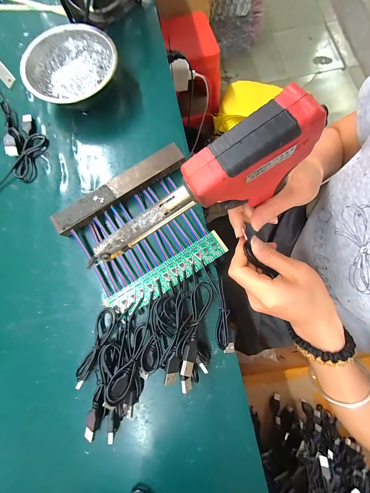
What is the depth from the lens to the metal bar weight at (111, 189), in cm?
24.2
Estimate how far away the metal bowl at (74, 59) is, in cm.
27.6
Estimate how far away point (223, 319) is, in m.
0.203
